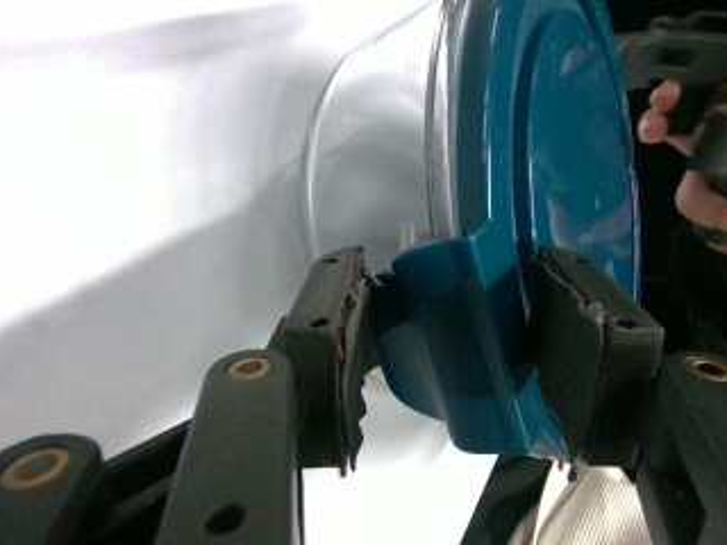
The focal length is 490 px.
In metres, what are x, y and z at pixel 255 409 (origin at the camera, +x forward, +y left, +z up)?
(0.062, 0.013, -0.017)

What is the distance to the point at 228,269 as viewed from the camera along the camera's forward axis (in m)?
0.147

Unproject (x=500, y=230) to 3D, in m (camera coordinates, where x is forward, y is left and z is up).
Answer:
(0.091, -0.026, 0.008)

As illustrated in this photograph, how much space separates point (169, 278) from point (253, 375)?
7.5 centimetres

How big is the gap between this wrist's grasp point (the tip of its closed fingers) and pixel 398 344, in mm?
15

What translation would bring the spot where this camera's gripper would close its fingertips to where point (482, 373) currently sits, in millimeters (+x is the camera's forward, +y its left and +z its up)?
(-20, -4, -12)

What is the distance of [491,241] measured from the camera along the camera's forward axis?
89mm

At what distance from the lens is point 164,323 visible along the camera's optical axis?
0.430 feet

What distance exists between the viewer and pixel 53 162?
124 mm

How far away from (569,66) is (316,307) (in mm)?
108

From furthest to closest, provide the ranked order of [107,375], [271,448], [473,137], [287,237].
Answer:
[287,237]
[107,375]
[473,137]
[271,448]

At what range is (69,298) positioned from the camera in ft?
0.390

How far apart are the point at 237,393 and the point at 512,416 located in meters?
0.054

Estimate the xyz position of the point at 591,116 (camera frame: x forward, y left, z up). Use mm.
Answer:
(157, -76, 52)

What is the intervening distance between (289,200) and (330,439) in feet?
0.344

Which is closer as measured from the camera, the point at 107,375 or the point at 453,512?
the point at 107,375

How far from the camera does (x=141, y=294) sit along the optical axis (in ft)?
0.425

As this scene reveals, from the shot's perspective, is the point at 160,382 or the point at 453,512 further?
the point at 453,512

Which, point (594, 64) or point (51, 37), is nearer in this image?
point (51, 37)

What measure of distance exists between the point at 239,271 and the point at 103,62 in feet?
0.219

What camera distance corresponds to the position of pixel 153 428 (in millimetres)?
123

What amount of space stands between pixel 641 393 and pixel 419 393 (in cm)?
5.1

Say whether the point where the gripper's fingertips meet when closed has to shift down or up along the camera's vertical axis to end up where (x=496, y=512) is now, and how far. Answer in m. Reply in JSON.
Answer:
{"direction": "down", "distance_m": 0.125}

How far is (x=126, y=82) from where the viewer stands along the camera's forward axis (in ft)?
0.465

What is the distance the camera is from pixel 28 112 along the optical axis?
0.407 feet

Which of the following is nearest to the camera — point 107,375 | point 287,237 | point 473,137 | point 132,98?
point 473,137

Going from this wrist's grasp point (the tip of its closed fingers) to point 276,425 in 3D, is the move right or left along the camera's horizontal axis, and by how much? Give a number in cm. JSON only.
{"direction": "left", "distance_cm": 2.9}
